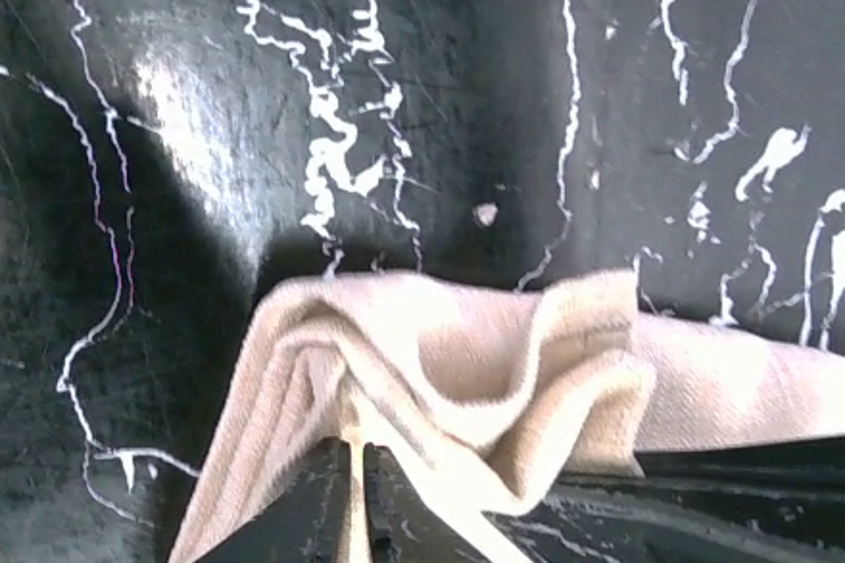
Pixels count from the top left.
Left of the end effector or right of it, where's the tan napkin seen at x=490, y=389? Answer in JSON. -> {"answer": "right"}
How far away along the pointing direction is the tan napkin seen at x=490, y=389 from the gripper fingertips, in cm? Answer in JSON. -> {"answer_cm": 1.2}
